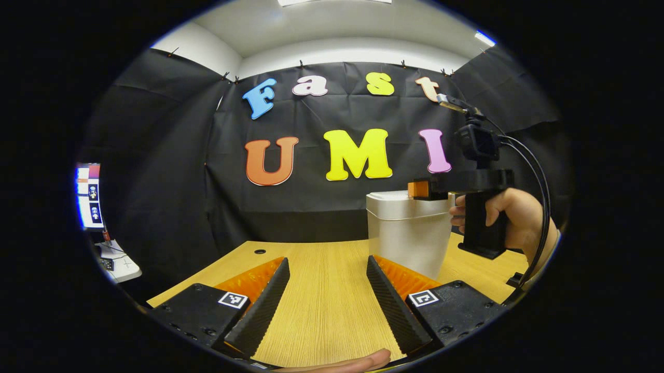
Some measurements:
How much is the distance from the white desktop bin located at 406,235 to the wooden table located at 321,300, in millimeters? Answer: 269
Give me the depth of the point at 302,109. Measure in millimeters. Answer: 839
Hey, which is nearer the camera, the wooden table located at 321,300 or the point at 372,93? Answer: wooden table located at 321,300
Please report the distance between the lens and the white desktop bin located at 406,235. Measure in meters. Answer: 0.291
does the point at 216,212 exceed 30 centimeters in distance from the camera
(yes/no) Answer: Yes.
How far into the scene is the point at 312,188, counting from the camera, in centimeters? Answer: 79.9
